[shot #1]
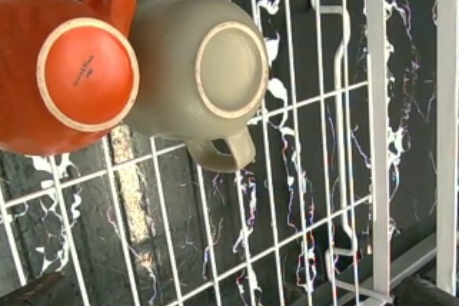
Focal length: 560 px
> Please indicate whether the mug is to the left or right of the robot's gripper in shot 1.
left
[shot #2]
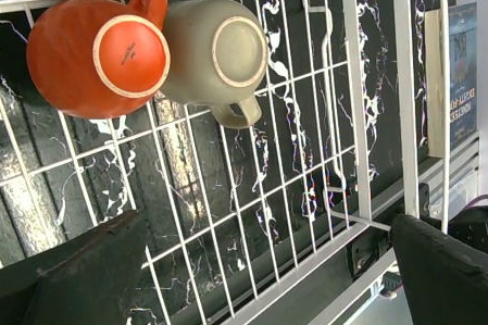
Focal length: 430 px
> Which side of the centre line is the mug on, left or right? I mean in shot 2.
left
